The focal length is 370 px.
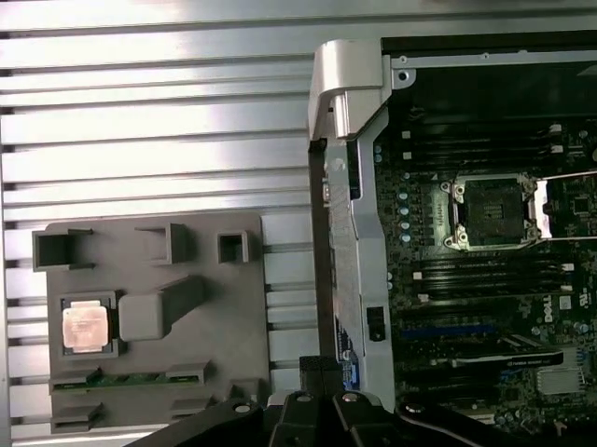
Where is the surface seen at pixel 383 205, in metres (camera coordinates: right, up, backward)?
(0.086, 0.022, -0.365)

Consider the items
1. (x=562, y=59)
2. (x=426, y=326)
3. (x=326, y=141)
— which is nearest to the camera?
(x=562, y=59)

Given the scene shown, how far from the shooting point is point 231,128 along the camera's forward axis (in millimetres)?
385

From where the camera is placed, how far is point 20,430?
37.1 centimetres

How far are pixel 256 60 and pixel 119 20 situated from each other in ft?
0.493

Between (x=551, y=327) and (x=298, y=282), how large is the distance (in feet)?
0.842

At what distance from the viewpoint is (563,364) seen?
0.359 metres

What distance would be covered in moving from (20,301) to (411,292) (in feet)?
1.302

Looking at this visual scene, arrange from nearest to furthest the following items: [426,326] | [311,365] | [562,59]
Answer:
1. [311,365]
2. [562,59]
3. [426,326]

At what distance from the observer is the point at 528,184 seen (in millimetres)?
364

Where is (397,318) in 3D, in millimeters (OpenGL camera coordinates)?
(99, -90, -362)

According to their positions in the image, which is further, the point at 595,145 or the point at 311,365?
the point at 595,145

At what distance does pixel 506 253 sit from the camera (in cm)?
36.5

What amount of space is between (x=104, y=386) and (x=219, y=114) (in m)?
0.289

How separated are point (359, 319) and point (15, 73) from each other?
1.407ft

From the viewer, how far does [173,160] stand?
0.383 metres

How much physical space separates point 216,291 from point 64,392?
0.168 m

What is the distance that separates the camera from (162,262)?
13.18 inches

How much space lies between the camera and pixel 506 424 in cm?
36.1

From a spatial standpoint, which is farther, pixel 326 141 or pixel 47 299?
pixel 47 299

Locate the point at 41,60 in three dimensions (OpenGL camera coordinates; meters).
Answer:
(-0.267, 0.176, -0.383)

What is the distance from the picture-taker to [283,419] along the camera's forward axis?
0.096m

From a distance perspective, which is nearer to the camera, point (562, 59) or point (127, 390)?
point (562, 59)
